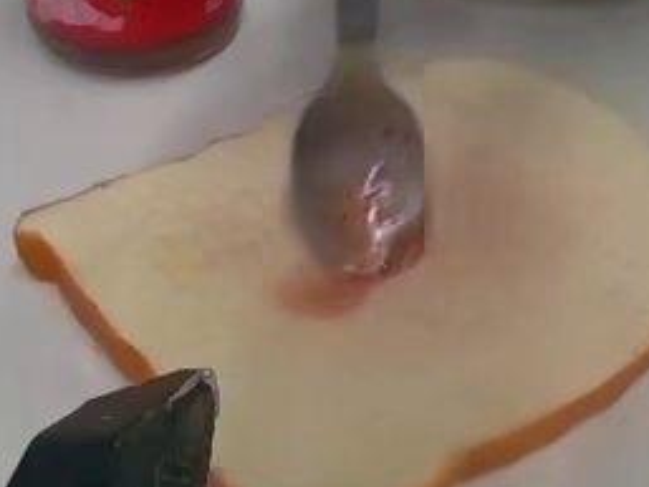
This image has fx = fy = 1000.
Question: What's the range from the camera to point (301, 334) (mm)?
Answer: I'd say 197 mm.

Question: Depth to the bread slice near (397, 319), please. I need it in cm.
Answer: Roughly 19.9 cm from the viewpoint.

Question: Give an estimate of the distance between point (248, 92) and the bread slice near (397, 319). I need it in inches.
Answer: Best guess: 3.7 in.

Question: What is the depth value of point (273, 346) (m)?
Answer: I'd estimate 0.195 m.

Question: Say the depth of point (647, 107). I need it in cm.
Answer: Around 26.3 cm.

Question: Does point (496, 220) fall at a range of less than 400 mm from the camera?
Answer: Yes.

